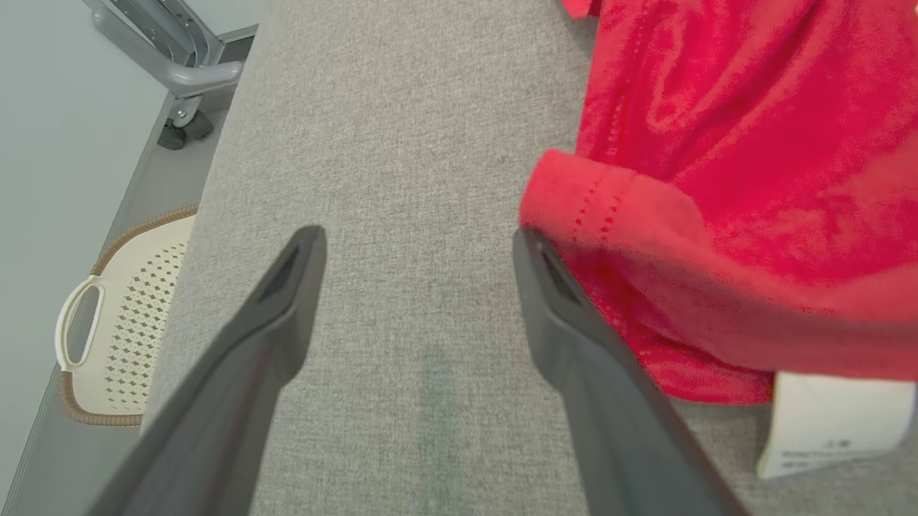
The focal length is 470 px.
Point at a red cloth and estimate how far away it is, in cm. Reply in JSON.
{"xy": [773, 211], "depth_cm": 12.9}
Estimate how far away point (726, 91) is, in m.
0.132
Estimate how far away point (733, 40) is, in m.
0.138
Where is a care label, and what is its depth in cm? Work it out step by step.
Pixel: (841, 417)
Opposite edges: (771, 425), (904, 435)
Span in the image = √((904 − 771)² + (435 − 425)²) = 133 px
Physical span ≈ 3.1 cm
Distance from the camera = focal length × physical span ÷ span in the image = 470 × 3.1 ÷ 133 = 11.0 cm
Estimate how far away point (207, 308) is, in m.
0.223
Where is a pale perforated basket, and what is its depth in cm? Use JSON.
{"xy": [104, 379], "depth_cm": 53.7}
